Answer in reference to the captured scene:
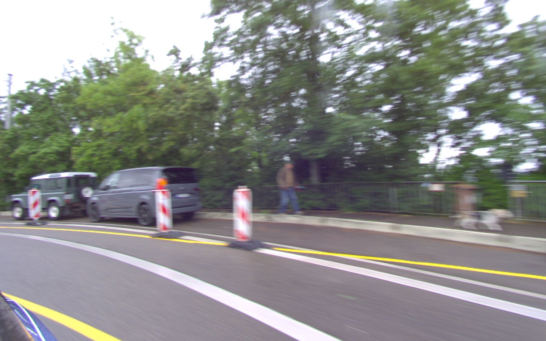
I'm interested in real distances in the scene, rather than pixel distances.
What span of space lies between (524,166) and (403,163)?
3364 mm

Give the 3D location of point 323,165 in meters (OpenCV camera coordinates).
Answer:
(2.06, -0.22, 12.23)

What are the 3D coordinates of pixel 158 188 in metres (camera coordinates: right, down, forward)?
(-2.90, 0.44, 7.67)

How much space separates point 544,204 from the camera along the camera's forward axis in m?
7.87

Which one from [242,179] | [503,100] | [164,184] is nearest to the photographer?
[164,184]

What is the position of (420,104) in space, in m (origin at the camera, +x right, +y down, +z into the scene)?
(4.02, -1.74, 8.24)

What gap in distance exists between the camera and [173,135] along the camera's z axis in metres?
16.4

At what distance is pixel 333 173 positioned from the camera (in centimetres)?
1210

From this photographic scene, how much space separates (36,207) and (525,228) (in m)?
15.5

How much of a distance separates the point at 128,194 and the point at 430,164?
9.86 m

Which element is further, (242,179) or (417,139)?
(242,179)

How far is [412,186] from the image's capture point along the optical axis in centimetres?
955

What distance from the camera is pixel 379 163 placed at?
10.2 metres

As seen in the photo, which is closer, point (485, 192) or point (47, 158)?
point (485, 192)

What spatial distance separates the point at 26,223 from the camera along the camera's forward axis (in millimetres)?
13009

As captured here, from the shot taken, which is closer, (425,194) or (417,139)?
(417,139)

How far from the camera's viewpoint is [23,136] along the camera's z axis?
2160 cm

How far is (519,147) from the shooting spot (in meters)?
8.41

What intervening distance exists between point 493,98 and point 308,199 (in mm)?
6897

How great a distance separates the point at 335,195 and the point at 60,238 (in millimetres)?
9289

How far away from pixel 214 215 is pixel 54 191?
6963mm

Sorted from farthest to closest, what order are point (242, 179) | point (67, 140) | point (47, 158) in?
point (67, 140)
point (47, 158)
point (242, 179)

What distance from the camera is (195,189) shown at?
1052 cm
